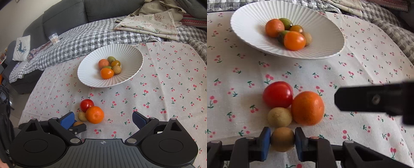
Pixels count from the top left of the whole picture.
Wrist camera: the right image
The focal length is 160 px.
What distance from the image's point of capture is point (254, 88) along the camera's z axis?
207 millimetres

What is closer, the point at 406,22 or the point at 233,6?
the point at 233,6

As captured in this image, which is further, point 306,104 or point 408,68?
point 408,68

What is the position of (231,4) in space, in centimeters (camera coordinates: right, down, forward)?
(-18.3, -20.0, 31.8)

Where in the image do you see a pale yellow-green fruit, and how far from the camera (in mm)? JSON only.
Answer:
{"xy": [279, 117], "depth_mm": 168}

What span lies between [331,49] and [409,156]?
0.230 meters

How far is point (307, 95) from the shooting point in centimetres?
18.1

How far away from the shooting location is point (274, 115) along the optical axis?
0.168m

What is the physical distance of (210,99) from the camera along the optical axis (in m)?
0.174

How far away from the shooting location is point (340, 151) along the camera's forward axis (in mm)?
96

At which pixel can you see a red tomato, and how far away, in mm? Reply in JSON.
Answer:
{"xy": [277, 94], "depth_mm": 182}

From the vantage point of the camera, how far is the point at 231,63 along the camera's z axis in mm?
221

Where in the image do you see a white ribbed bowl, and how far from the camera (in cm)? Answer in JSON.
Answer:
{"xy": [250, 20], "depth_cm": 27.5}

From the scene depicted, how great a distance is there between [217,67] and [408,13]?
2.570ft

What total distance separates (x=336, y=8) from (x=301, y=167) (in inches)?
17.65

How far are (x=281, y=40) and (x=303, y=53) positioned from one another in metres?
0.050

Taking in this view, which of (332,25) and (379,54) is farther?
(379,54)

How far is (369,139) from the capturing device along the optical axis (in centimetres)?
21.0

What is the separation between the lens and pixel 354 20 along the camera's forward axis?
45.1 cm

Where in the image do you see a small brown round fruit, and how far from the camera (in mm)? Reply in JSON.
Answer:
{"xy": [282, 138], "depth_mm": 133}

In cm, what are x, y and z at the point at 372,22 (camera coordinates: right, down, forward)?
(23.6, -22.6, 52.5)
